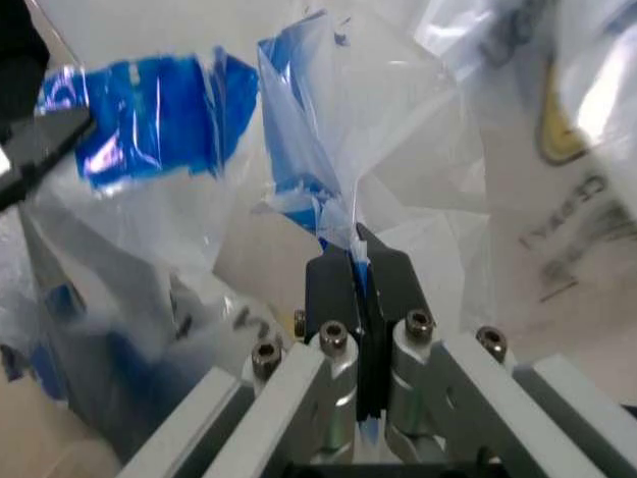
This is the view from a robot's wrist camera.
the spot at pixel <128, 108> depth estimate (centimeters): 16
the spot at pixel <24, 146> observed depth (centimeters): 14
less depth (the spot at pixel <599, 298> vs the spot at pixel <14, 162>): spot at pixel <14, 162>
